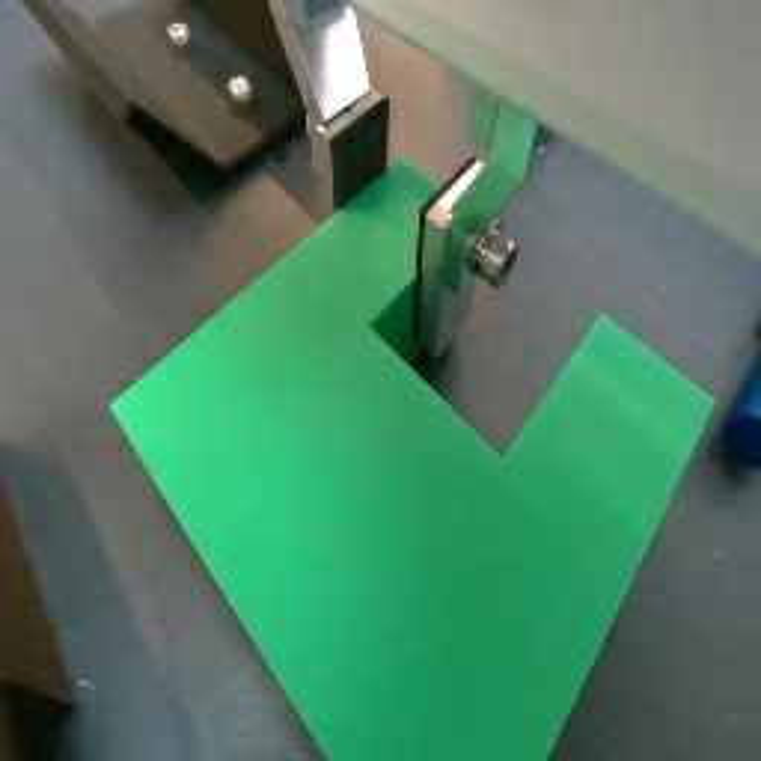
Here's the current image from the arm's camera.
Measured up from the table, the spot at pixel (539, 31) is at 3.6 inches.
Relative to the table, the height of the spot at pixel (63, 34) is 1.4 inches.
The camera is 4.7 inches above the table.
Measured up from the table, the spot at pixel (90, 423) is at 0.0 inches.
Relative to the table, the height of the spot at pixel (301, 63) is 2.3 inches.
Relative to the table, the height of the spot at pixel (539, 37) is 3.6 inches.
